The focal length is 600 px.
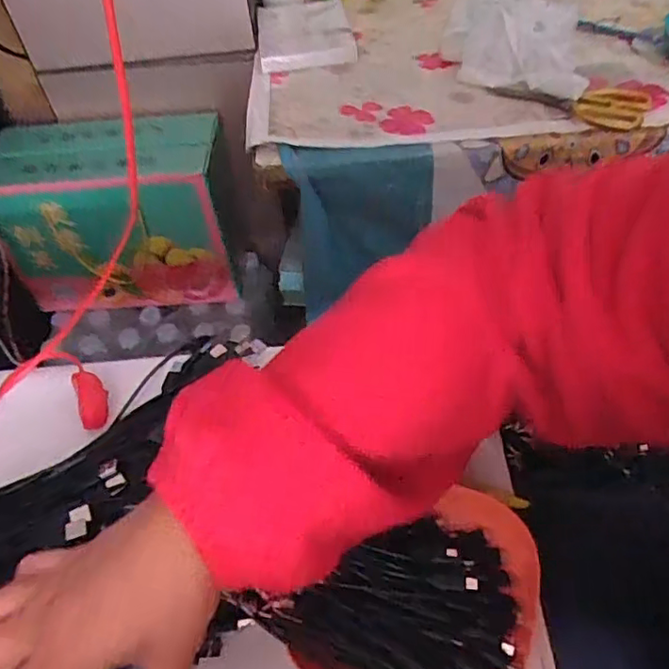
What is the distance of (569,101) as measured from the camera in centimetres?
68.4

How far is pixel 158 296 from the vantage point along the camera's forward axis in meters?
0.956

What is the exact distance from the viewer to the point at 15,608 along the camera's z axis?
0.288m

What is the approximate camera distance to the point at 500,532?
376mm

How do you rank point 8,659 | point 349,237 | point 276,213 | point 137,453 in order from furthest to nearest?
point 276,213 > point 349,237 > point 137,453 > point 8,659

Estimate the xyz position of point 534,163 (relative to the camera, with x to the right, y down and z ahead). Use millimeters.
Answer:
(230, -196, 684)

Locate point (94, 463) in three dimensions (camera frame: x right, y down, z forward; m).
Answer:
(-0.173, 0.093, 0.436)

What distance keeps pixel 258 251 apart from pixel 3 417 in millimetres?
595

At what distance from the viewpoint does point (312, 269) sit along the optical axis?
796mm

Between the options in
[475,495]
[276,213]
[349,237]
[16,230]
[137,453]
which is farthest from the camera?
[276,213]

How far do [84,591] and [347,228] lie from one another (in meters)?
0.526

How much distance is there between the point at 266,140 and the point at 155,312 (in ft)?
1.306

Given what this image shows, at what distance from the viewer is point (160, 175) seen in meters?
0.793

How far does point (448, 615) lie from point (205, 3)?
828 mm

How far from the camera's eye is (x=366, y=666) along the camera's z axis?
312 mm

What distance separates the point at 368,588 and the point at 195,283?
0.677 meters

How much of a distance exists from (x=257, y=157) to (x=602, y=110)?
395mm

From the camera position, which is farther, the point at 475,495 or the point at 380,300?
the point at 475,495

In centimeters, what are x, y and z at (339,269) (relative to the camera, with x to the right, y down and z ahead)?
(0.7, -8.4, 78.5)

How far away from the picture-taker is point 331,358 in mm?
293

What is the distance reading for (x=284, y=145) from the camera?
2.214 ft

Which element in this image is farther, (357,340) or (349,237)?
(349,237)

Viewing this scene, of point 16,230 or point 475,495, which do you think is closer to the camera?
point 475,495
